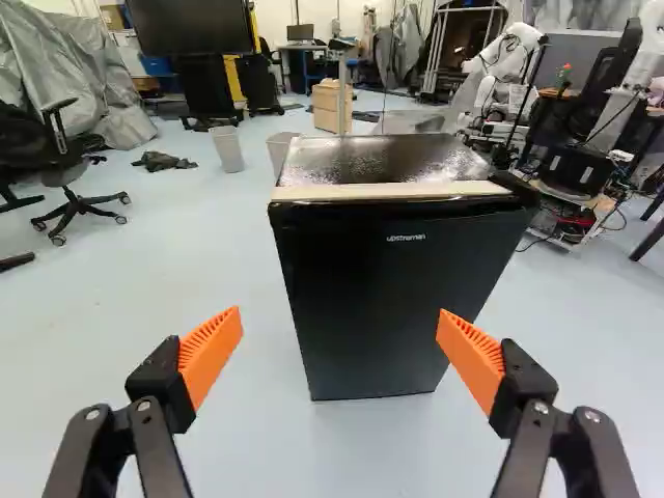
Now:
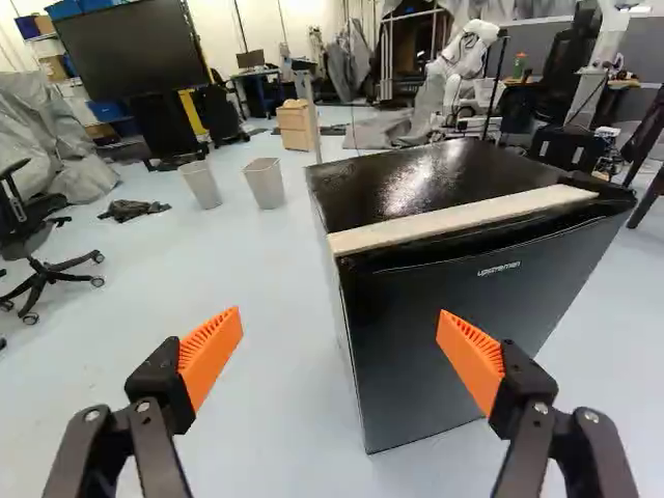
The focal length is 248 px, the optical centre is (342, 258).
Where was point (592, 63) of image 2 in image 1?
[624, 84]
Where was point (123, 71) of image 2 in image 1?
[175, 28]
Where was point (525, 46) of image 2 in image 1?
[572, 57]
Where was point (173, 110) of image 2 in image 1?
[215, 74]
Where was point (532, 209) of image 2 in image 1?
[443, 194]
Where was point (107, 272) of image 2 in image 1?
[130, 213]
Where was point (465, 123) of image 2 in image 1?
[491, 128]
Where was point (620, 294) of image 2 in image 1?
[597, 319]
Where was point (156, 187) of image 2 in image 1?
[188, 145]
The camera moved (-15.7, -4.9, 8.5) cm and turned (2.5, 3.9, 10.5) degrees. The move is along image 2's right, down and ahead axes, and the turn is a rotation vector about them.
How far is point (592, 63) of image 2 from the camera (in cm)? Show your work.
Match in image 1: (624, 84)
Lens distortion: too large to triangulate
Estimated depth ~ 130.8 cm
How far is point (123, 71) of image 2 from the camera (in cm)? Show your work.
Match in image 1: (175, 28)
Lens distortion: too large to triangulate
Estimated depth ~ 292.3 cm
